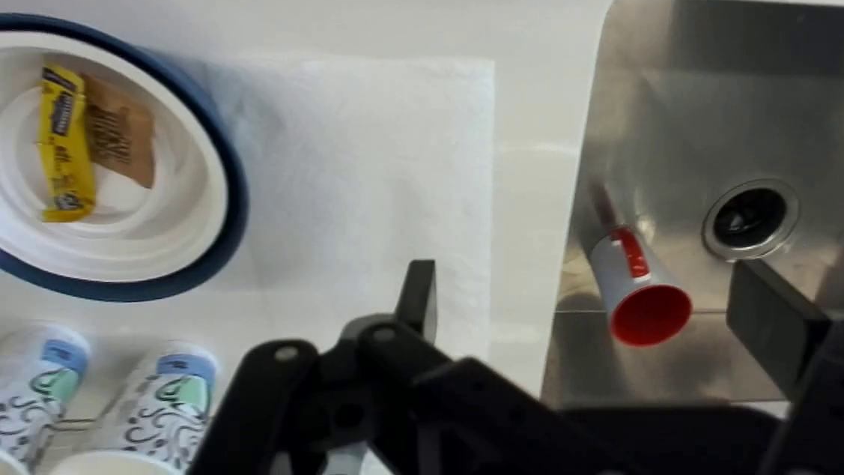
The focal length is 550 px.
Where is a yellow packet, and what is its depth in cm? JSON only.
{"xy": [67, 150], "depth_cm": 32.2}
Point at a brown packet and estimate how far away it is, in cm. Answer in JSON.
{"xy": [120, 132], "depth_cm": 32.3}
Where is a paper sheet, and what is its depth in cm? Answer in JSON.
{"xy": [366, 167], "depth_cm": 38.5}
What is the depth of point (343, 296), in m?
0.445
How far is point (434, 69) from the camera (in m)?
0.352
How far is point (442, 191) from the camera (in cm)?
39.9
